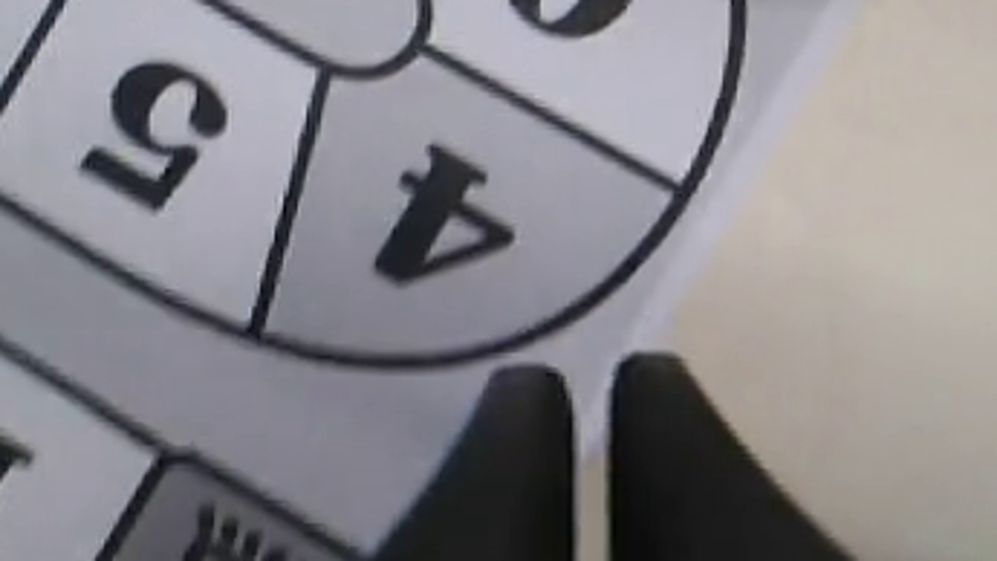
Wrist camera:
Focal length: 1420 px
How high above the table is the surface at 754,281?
0 mm
